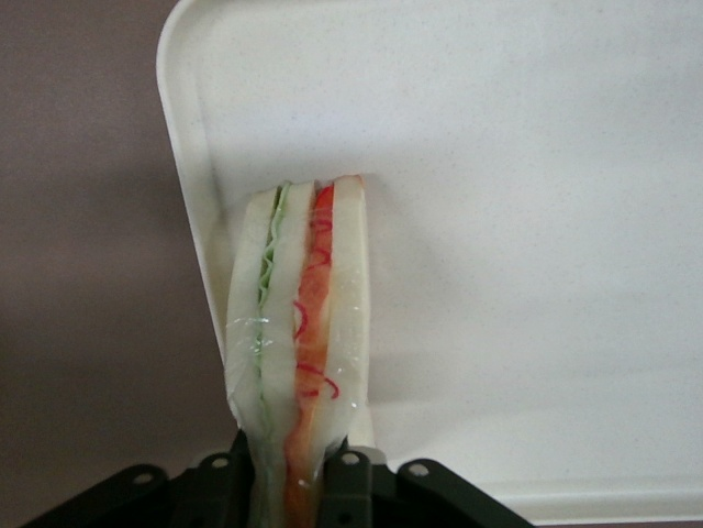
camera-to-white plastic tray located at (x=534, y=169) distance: 178mm
